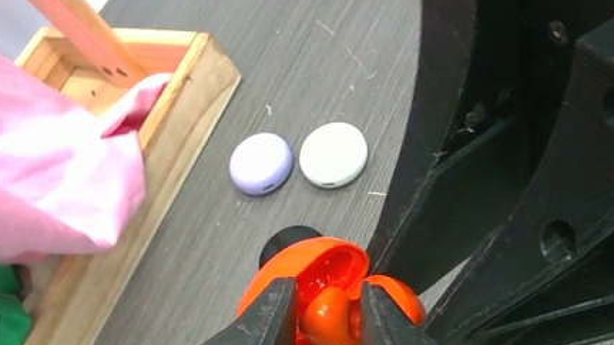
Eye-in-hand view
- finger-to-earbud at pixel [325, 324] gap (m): 0.010
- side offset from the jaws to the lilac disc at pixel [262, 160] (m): left by 0.050
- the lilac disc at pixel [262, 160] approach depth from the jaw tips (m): 0.214
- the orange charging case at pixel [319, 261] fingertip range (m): 0.008
